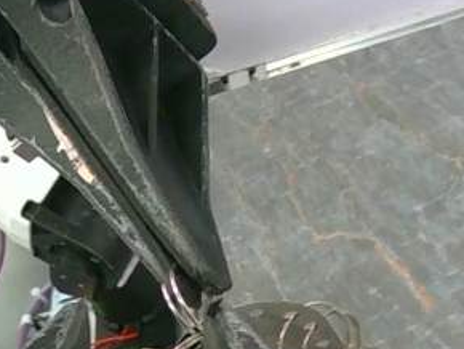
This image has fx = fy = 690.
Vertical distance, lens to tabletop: 43.9 centimeters
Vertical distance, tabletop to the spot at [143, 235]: 31.4 centimeters
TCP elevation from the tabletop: 32.1 centimeters
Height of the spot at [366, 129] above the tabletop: 0.0 centimeters
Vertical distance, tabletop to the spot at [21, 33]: 35.8 centimeters
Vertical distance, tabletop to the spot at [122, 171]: 32.7 centimeters
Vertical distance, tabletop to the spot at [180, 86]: 30.8 centimeters
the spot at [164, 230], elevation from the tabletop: 31.4 centimeters
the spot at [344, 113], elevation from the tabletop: 0.0 centimeters
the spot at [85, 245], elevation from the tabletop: 13.2 centimeters
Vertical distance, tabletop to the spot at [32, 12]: 36.1 centimeters
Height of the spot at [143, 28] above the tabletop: 33.1 centimeters
